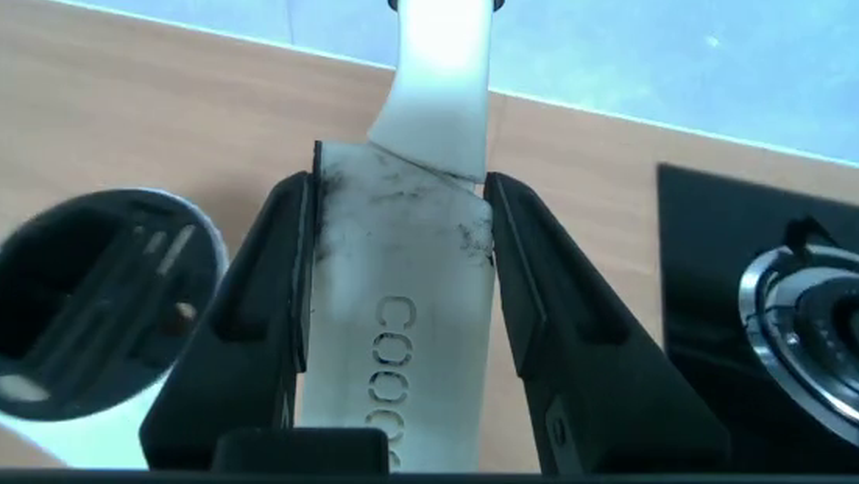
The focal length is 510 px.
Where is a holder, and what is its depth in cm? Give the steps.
Location: (80, 319)
Opposite edges: (27, 437), (129, 189)
Size in pixels = sqrt((129 - 27)**2 + (437 - 189)**2) = 268 px
Actual size ~ 16.0 cm
Depth = focal length * actual size / size in pixels = 510 * 16.0 / 268 = 30.4 cm
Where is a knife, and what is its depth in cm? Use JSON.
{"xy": [404, 281], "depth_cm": 13.6}
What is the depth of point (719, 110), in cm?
62.2
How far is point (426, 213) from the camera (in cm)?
14.2
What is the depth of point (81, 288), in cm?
30.6
